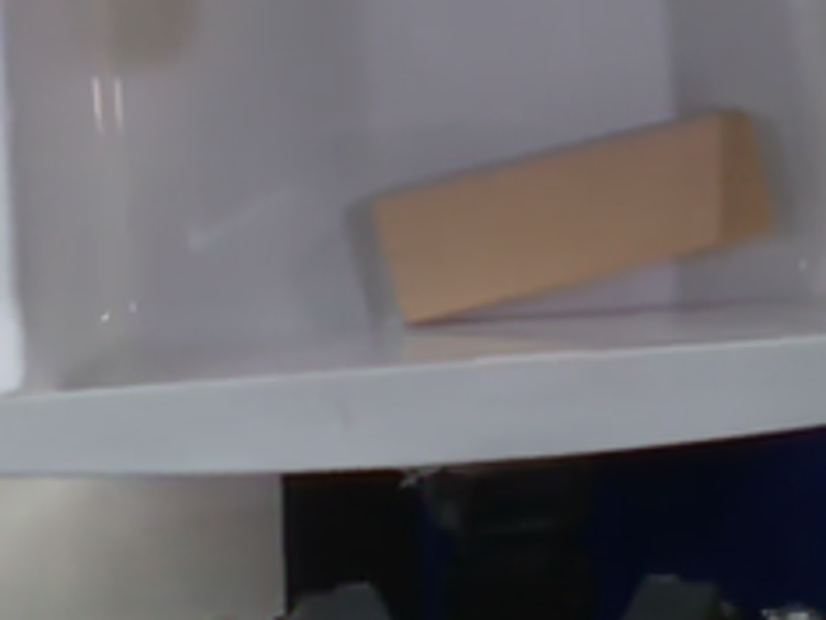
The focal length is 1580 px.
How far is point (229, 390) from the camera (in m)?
0.236
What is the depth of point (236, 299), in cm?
32.0
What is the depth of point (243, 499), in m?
0.322
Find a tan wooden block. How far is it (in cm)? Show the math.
Location: (575, 218)
Edge pixels: (381, 266), (764, 168)
Span in pixels = sqrt((764 - 381)**2 + (266 - 168)**2) = 395 px
Actual span ~ 8.1 cm
Depth = focal length * actual span / span in pixels = 1580 * 8.1 / 395 = 32.4 cm
